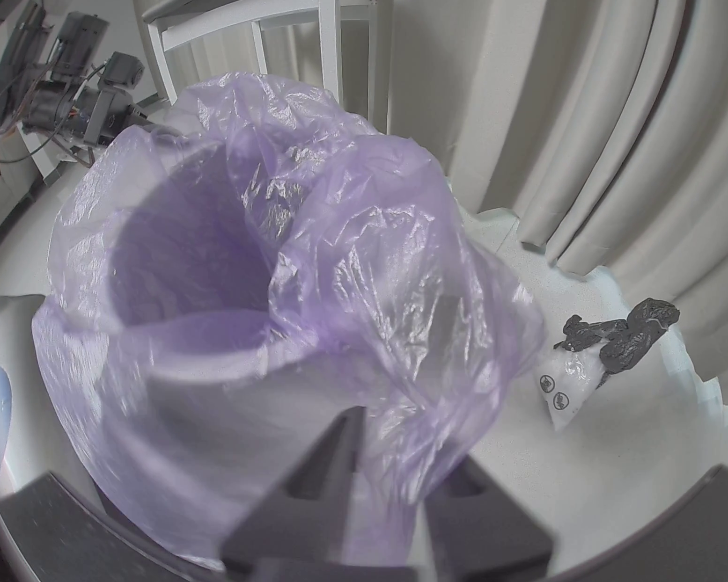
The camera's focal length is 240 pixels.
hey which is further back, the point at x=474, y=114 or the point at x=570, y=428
point at x=474, y=114
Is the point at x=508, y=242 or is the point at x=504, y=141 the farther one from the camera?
point at x=508, y=242
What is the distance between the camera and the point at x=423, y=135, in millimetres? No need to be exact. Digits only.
435
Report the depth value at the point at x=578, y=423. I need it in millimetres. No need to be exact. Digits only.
249
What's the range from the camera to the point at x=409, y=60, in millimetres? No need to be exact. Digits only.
314
